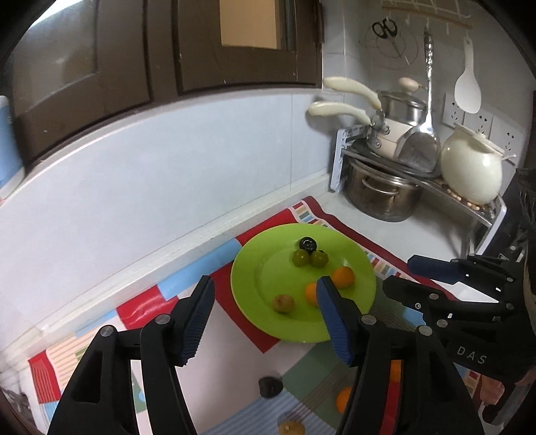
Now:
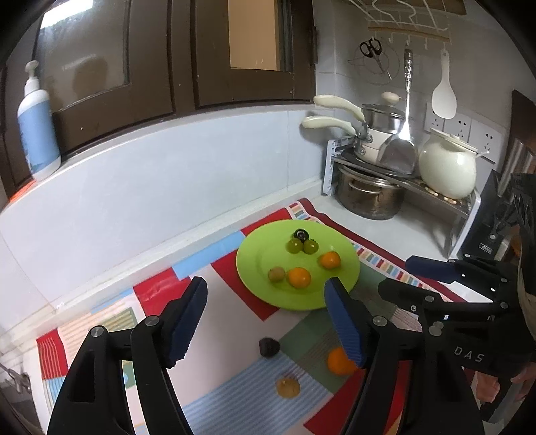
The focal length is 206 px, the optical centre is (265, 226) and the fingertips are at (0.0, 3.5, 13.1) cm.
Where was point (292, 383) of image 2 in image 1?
[296, 428]
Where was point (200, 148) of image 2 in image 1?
[183, 143]
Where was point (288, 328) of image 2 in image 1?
[293, 362]
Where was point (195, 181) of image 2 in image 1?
[179, 183]
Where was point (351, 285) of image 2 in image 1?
[367, 307]
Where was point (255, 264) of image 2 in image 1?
[253, 282]
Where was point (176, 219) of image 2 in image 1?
[159, 229]
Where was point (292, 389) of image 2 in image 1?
[297, 434]
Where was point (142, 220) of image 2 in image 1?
[118, 234]
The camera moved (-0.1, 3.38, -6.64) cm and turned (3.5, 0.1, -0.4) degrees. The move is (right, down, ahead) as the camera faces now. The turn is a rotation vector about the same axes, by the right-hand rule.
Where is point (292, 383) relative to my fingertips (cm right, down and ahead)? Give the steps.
Match in image 1: (296, 428)
Lens distortion: too large to triangulate
Estimated depth ≈ 18.7 cm
Right of the camera ≈ 3.1 cm
Down from the camera ≈ 18.1 cm
From the fingertips = (right, down, depth) - fingertips = (3.1, 18.1, 18.7) - (0.0, 3.5, 13.1) = (3.1, 14.6, 5.6) cm
Is that point where the fingertips would close? no
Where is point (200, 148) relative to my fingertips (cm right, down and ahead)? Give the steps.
Match in image 1: (183, 143)
Lens distortion: too large to triangulate
Estimated depth ≈ 30.9 cm
Right of the camera ≈ -10.7 cm
Down from the camera ≈ -12.8 cm
From the fingertips = (right, down, depth) - fingertips = (-10.7, -12.8, 30.9) - (0.0, 3.5, 13.1) = (-10.7, -16.3, 17.8) cm
Is that point where the fingertips would close? no
